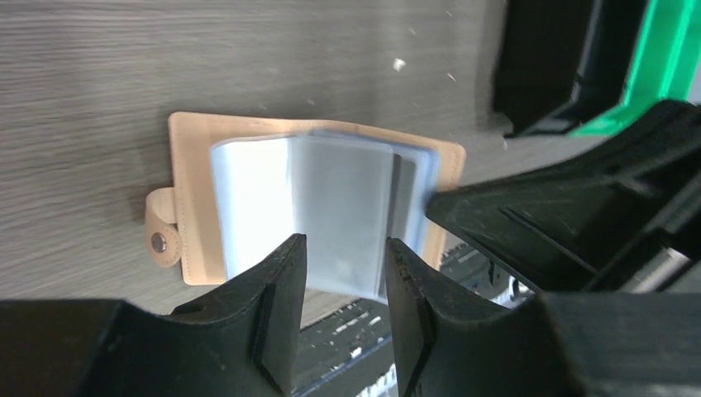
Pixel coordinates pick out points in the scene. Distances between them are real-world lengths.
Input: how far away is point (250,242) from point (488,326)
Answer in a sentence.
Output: Point (488,326) and point (250,242) are 15.0 centimetres apart.
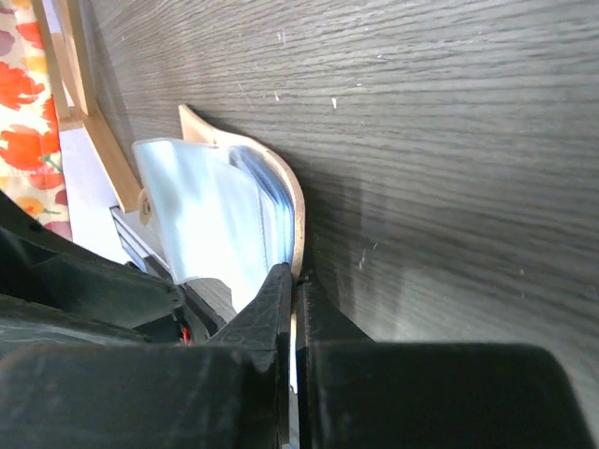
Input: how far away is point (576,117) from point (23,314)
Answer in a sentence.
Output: Point (23,314) and point (576,117) are 18.6 centimetres apart.
